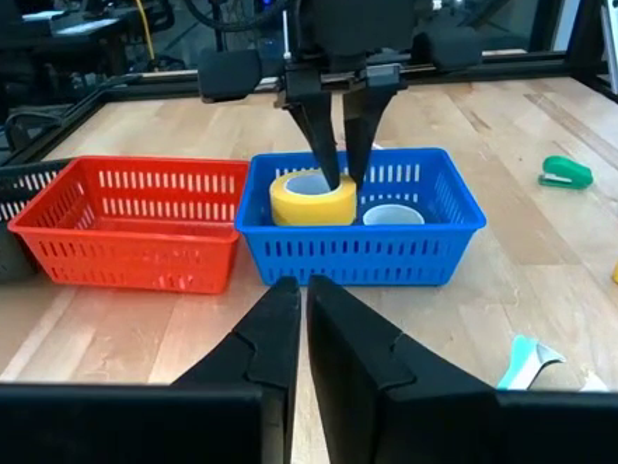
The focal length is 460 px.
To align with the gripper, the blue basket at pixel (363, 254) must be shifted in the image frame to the left.
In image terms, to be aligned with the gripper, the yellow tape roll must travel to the left.
